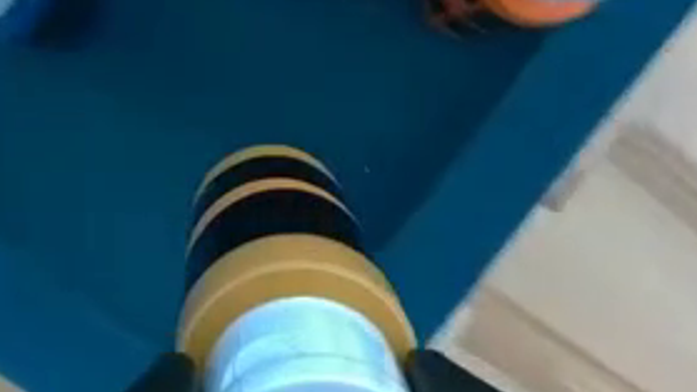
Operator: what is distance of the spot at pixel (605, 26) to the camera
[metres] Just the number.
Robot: 0.252
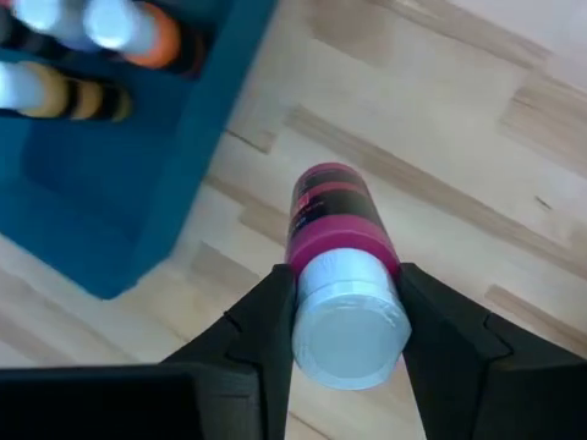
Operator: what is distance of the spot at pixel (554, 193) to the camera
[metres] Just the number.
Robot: 0.247
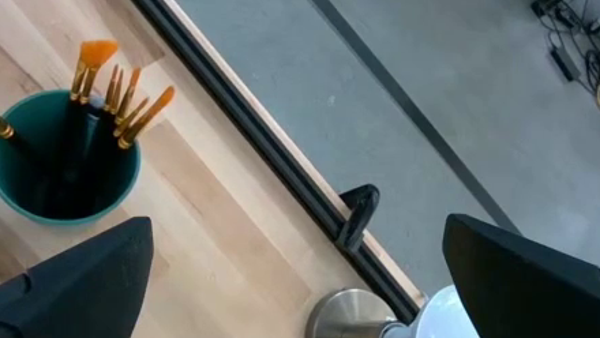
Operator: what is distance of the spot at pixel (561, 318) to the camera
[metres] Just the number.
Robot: 0.075
